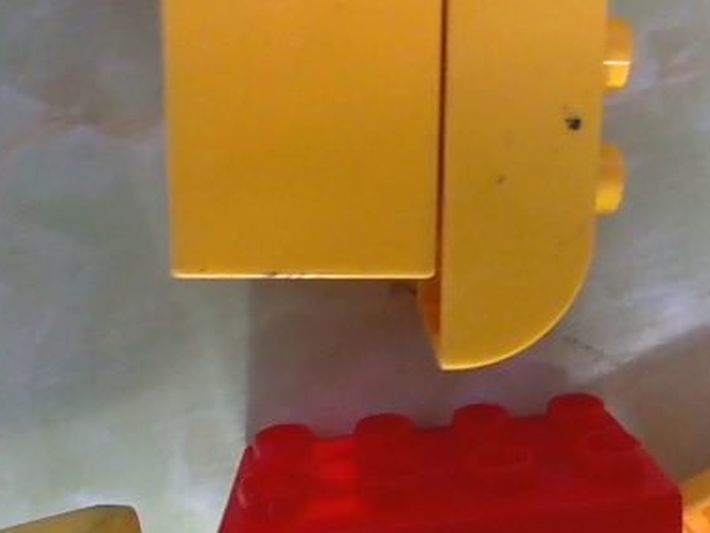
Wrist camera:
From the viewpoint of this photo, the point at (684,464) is 12.9 cm away.
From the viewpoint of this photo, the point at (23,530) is 8.6 cm away.
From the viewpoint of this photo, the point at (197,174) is 8.8 cm away.
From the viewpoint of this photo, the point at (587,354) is 12.5 cm away.
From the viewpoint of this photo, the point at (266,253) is 8.9 cm away.
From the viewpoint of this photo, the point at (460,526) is 9.6 cm away.
